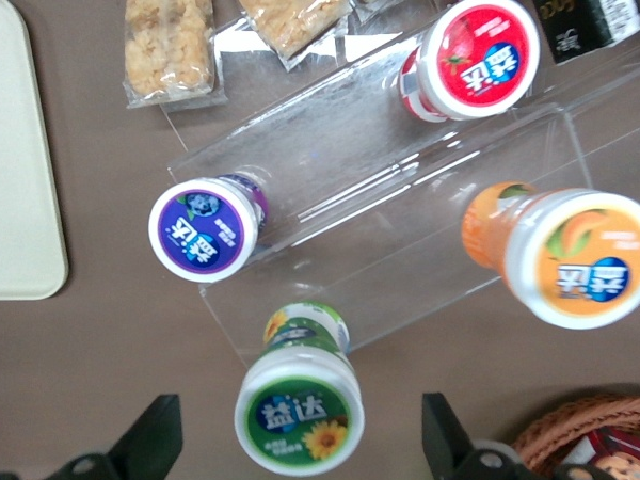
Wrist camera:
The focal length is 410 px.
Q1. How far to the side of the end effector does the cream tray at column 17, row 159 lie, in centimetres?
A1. Left: 27.5 centimetres.

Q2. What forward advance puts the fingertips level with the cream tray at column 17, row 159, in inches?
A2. Roughly 9.0 inches.

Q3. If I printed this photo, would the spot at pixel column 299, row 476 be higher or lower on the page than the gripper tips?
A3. Lower.

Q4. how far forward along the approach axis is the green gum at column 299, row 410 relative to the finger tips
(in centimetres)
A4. Roughly 1.2 centimetres.

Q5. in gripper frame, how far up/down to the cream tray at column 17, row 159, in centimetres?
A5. Up: 11.3 centimetres.

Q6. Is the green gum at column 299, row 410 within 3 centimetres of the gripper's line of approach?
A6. Yes.

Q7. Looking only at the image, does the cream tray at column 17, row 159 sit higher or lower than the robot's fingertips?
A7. Higher.

